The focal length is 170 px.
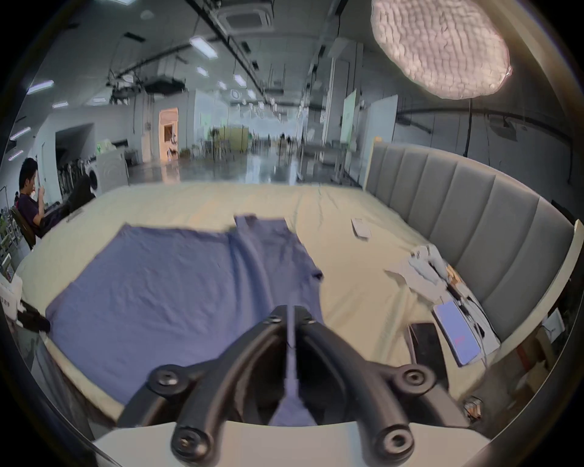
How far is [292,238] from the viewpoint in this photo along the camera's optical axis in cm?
47.3

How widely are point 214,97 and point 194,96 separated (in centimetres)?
96.5

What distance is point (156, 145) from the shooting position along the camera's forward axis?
5.159m

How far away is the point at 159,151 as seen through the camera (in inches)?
209.72

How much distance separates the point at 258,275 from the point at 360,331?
0.737 ft

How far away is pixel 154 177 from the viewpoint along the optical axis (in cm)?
334.4

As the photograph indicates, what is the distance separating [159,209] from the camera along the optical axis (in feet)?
1.926

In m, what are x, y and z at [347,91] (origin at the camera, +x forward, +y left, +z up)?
(4.285, -1.851, 4.751)

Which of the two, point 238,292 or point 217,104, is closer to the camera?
point 238,292

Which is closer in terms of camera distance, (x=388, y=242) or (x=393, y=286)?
(x=393, y=286)

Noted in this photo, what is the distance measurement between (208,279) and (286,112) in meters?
7.596

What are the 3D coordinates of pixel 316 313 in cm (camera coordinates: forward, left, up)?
(28.6, -4.4, -14.3)

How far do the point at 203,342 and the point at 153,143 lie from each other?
8499 millimetres

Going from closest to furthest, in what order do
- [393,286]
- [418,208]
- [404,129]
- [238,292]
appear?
1. [238,292]
2. [393,286]
3. [418,208]
4. [404,129]

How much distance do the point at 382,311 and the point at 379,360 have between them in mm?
106

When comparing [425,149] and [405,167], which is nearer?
[425,149]

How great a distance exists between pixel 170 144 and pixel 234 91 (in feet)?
11.298

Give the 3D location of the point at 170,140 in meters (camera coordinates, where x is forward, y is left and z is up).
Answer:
(5.352, 5.079, 3.918)

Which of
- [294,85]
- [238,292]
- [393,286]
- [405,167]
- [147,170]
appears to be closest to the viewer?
[238,292]

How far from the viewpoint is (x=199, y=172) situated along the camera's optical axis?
3644 mm

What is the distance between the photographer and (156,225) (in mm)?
475

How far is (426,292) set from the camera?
0.326m

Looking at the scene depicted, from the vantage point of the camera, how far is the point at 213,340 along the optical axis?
0.219 metres
